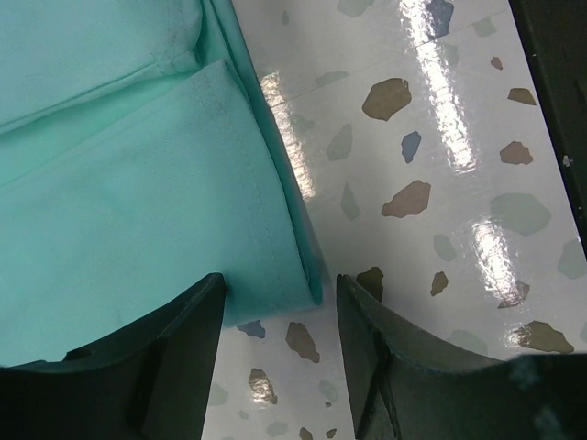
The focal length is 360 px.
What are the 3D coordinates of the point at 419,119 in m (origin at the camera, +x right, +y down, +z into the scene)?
(0.046, -0.040, 0.137)

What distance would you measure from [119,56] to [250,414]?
174 mm

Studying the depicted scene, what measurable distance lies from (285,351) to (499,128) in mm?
127

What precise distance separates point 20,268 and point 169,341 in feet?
0.506

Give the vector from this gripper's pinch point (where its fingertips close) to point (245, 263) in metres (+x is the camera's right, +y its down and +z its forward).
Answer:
(-0.014, -0.008, 0.000)

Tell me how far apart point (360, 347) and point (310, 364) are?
0.244 ft

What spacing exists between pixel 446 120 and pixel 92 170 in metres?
0.157

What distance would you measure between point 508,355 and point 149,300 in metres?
0.156

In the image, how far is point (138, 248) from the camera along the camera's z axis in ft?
0.550

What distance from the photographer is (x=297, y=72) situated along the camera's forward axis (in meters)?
0.146

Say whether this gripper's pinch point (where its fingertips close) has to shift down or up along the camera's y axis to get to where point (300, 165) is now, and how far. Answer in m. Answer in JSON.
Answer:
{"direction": "up", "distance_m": 0.048}

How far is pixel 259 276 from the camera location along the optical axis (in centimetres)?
14.7

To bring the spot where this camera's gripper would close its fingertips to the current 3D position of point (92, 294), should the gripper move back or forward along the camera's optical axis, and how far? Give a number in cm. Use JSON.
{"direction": "forward", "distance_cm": 2.7}

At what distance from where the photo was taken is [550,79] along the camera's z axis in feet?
0.408

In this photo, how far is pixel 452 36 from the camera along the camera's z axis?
131 millimetres

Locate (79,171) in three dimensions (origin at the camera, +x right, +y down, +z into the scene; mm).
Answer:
(-105, -24, 168)

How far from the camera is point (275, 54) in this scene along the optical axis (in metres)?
0.147

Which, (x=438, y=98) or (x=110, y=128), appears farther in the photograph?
(x=110, y=128)

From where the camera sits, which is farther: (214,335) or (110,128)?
(110,128)

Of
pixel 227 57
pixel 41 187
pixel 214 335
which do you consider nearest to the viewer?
pixel 214 335

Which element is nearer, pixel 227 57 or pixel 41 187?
pixel 227 57

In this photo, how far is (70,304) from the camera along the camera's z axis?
17.9cm

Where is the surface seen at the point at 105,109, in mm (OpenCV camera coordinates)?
(-88, -51, 161)

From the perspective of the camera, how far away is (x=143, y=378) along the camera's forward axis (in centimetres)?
6.8

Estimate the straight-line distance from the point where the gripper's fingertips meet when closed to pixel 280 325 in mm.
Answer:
26

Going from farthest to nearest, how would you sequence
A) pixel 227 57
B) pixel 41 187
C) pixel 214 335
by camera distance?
pixel 41 187 > pixel 227 57 > pixel 214 335

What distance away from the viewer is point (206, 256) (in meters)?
0.155
